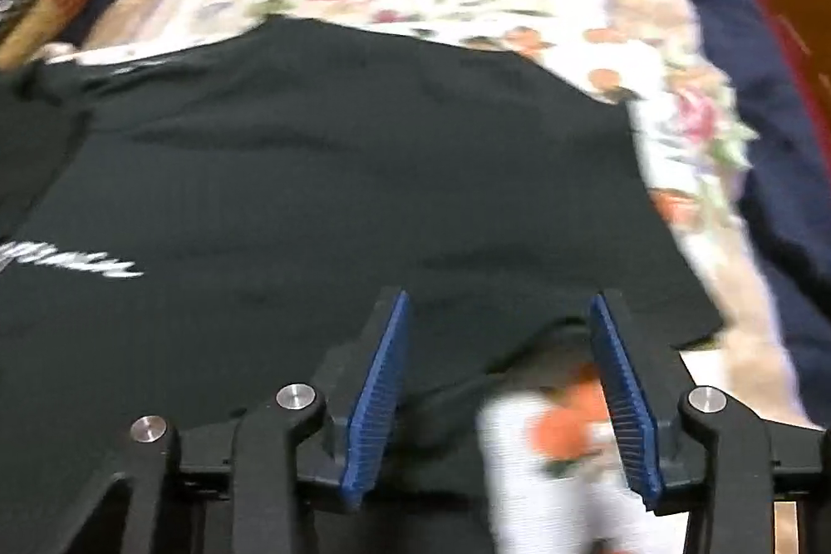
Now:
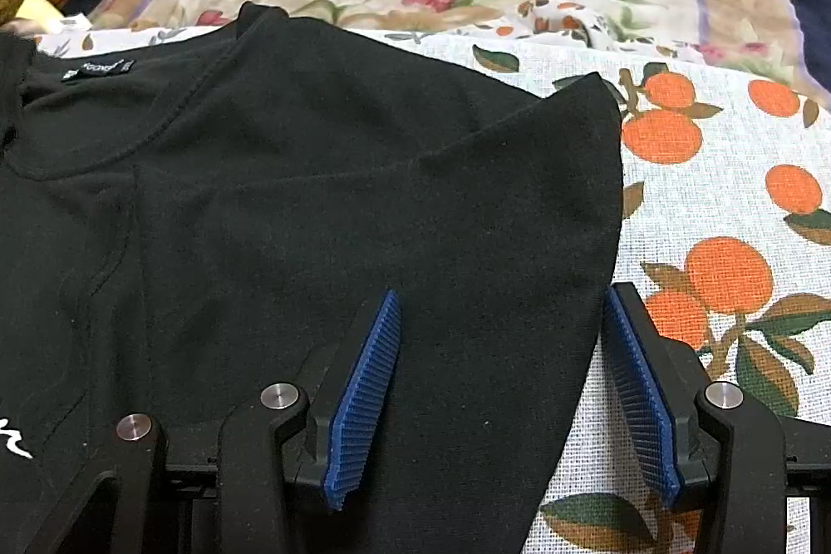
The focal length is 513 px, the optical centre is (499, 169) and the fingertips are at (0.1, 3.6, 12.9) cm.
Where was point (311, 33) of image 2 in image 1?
[321, 32]
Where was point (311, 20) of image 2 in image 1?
[320, 25]
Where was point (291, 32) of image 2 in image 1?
[307, 32]
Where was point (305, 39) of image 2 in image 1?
[318, 35]
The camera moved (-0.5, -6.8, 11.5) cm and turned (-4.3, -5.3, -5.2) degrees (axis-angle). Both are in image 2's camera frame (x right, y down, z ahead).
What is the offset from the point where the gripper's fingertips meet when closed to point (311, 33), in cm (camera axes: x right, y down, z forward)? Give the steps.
Match in image 1: (321, 32)
Lens distortion: too large to triangulate
Estimated depth ~ 18.5 cm
Right of the camera ~ -7.3 cm
Down from the camera ~ -5.3 cm
Offset = (right, down, depth) - fingertips = (-7.3, -5.3, 18.5) - (0.1, 3.6, 12.9) = (-7.4, -8.9, 5.6) cm
If I closed now, would that point be between the fingertips? no
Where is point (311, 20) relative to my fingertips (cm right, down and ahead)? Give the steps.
Match in image 1: (320, 25)
Lens distortion: too large to triangulate
Estimated depth ~ 18.9 cm
Right of the camera ~ -7.5 cm
Down from the camera ~ -6.0 cm
Offset = (right, down, depth) - fingertips = (-7.5, -6.0, 18.9) - (0.1, 3.6, 12.9) = (-7.6, -9.6, 6.0) cm
If I closed now, would that point be between the fingertips? no
